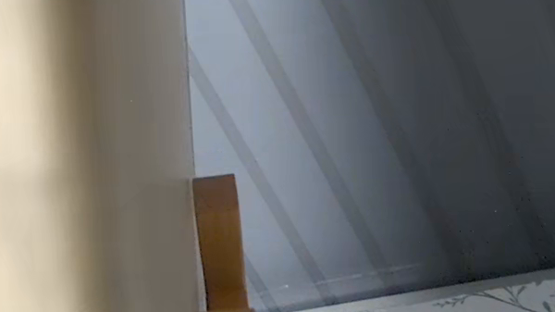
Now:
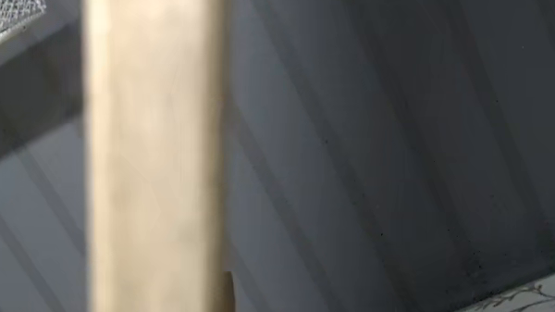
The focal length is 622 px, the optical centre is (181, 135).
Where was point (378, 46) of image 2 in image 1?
out of view
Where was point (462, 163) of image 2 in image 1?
out of view
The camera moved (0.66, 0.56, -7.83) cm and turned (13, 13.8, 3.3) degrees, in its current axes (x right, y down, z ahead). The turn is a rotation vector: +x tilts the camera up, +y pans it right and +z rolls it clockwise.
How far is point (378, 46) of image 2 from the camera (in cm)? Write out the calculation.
Same point in image 1: out of view, so can't triangulate
Depth ~ 43.7 cm
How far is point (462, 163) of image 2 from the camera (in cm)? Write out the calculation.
Same point in image 1: out of view, so can't triangulate
Depth ~ 45.8 cm
